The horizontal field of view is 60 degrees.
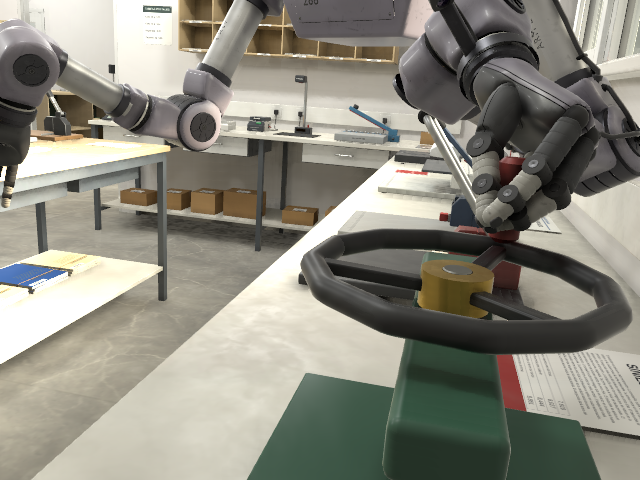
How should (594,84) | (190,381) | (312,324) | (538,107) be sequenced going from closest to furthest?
(538,107)
(190,381)
(594,84)
(312,324)

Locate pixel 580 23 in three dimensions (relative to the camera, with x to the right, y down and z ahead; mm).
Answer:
(1064, -885, 2283)

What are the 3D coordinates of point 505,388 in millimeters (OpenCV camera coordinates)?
(217, 174, 653)

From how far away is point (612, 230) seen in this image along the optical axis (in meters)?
1.150

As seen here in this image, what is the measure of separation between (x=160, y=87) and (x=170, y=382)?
4.458 meters

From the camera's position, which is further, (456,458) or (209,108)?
(209,108)

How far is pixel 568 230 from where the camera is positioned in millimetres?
1538

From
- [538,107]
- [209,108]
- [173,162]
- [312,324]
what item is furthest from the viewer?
[173,162]

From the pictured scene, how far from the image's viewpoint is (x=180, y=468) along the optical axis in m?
0.489

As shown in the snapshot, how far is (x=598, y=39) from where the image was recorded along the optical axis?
1.877 m

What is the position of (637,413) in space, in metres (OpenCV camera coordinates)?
(0.352, 0.192, 0.619)

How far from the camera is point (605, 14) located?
1.829 meters

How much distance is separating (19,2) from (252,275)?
3345 millimetres

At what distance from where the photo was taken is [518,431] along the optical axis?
42.9 cm

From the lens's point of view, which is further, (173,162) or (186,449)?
(173,162)

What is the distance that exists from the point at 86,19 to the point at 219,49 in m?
8.153

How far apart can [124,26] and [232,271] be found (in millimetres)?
2442

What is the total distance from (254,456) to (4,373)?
2.133 meters

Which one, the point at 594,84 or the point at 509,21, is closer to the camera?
the point at 509,21

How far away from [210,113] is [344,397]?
0.692 metres

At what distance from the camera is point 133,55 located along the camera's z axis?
4670 millimetres

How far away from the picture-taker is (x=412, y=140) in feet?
14.129

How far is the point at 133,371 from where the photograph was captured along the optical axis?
2.321m
